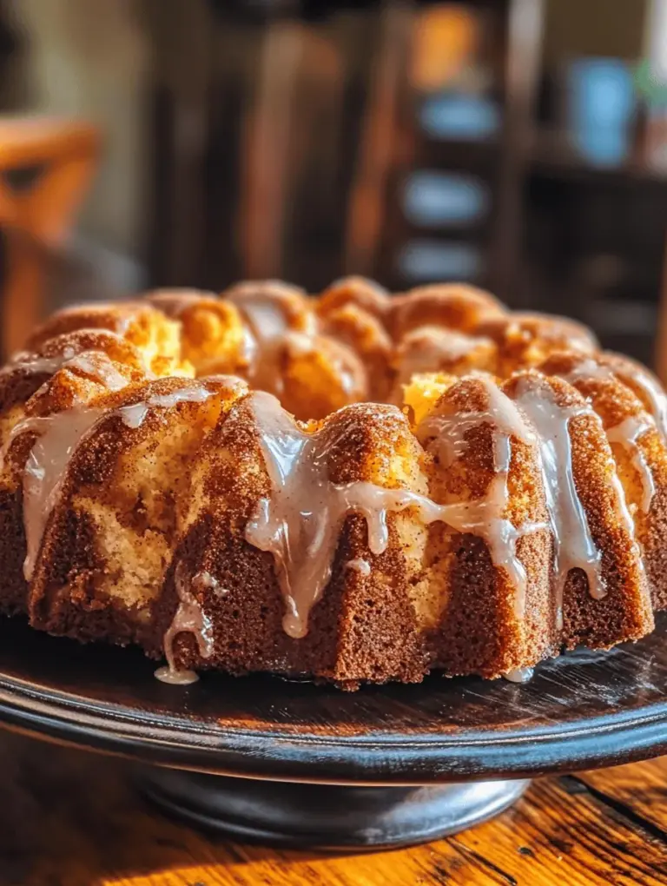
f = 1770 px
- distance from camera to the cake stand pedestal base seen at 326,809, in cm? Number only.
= 60.8
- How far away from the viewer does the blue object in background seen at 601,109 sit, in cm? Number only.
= 228.4
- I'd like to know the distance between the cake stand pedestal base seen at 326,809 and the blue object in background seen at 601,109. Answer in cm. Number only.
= 180.0
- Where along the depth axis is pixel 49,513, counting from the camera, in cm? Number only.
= 63.2
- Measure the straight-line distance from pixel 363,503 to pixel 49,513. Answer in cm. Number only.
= 11.6
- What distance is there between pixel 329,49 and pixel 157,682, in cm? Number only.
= 215.0
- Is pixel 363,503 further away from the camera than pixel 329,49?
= Nope
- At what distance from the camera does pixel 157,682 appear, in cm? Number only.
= 59.7
